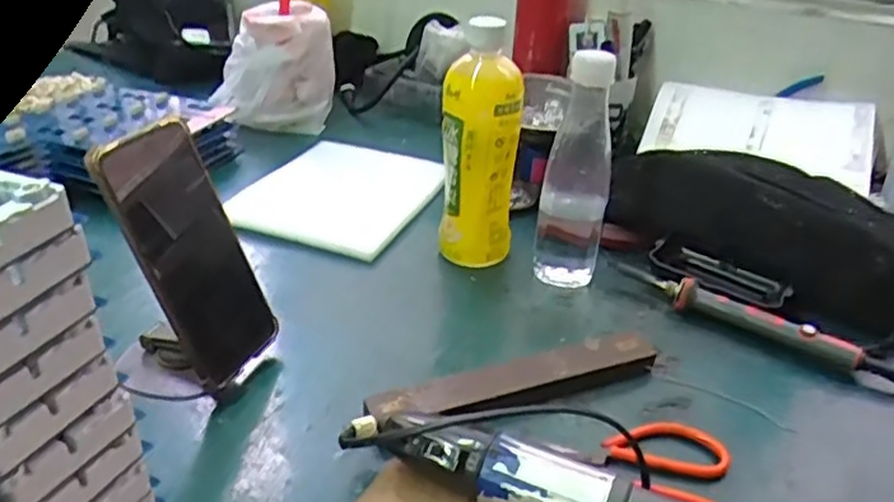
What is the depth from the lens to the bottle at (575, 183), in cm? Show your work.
Edge pixels: (601, 49), (557, 287)
Physical size across the view ≈ 19.8 cm
Size in the image = √((601 - 557)² + (287 - 49)²) = 242 px
Focal length ≈ 720 px
Distance from the camera = focal length · physical size / size in the image = 720 · 19.8 / 242 = 58.9 cm
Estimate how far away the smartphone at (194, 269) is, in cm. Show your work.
Edge pixels: (126, 136), (243, 369)
Physical size across the view ≈ 16.9 cm
Size in the image = √((243 - 126)² + (369 - 136)²) = 261 px
Distance from the camera = focal length · physical size / size in the image = 720 · 16.9 / 261 = 46.6 cm
